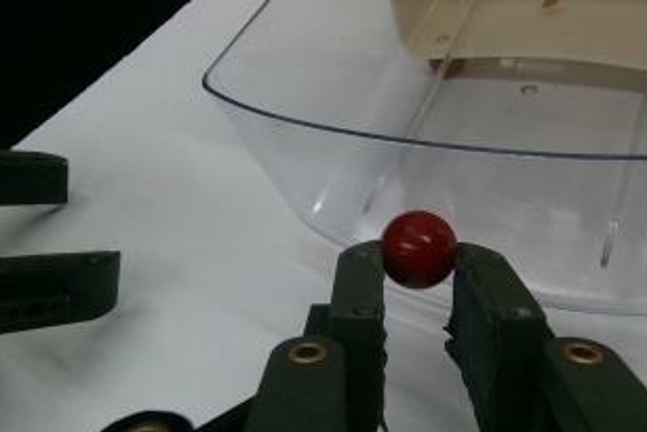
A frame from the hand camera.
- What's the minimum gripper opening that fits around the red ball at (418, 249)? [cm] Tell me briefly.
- 1.7 centimetres wide.
